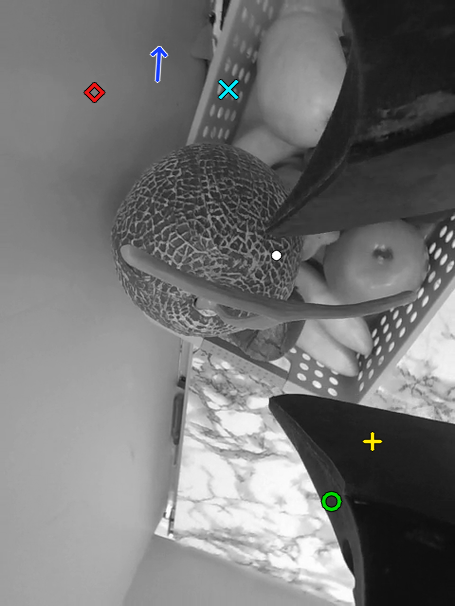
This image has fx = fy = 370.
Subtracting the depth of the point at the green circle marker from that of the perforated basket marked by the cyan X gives 7.0 inches.
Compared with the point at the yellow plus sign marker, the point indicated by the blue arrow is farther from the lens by 6.9 inches.
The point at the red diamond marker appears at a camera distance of 8.6 inches.
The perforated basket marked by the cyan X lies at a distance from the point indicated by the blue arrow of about 2.5 inches.
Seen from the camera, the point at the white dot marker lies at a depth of 7.8 inches.
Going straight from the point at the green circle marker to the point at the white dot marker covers 5.2 inches.
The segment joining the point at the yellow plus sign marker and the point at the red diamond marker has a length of 9.2 inches.
